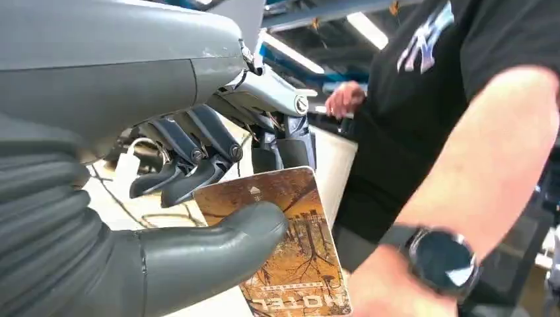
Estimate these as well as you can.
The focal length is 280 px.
Question: Find the distance between the spot at pixel (333, 140) and the camera. Tell me briefly.
Answer: I'd say 58.9 cm.

Question: what is distance of the spot at pixel (345, 166) to the camera
Tell me briefly.
Answer: Roughly 61.3 cm.

Question: How far does the spot at pixel (333, 140) sit from the spot at pixel (345, 166)? Tell me briefly.
Answer: It's about 6.7 cm.

